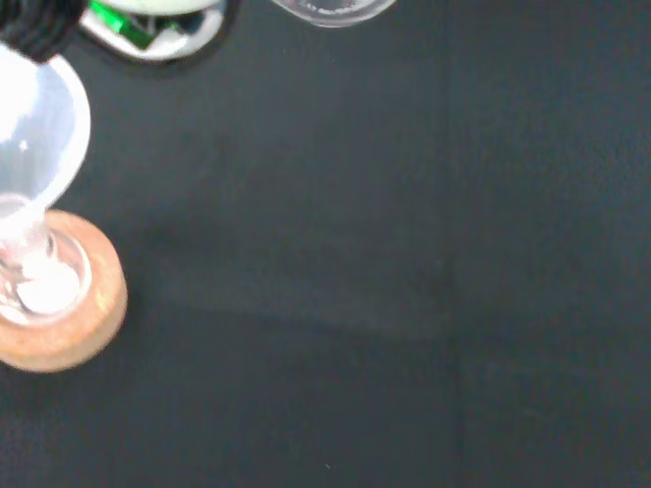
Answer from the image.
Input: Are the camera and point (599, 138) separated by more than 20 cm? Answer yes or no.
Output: yes
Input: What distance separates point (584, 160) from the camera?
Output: about 47.2 cm
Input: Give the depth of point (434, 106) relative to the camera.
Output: about 46.6 cm
